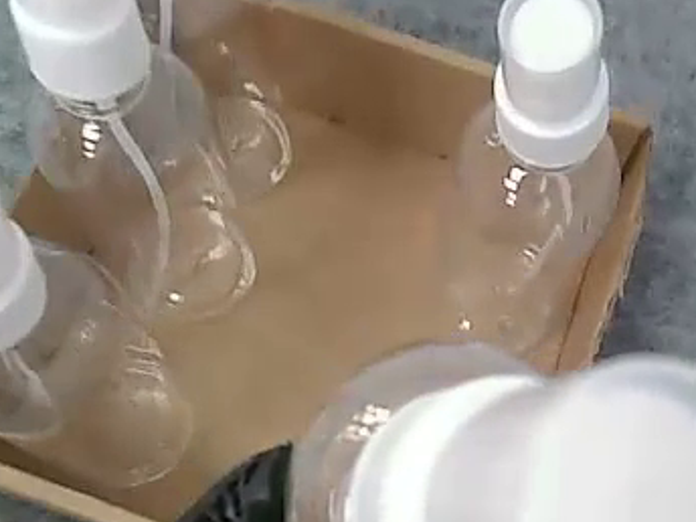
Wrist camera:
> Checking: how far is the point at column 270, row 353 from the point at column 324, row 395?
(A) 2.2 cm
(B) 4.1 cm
A
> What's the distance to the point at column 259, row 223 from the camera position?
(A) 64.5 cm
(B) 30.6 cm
B
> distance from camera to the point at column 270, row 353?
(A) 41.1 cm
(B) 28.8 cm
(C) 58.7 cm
B
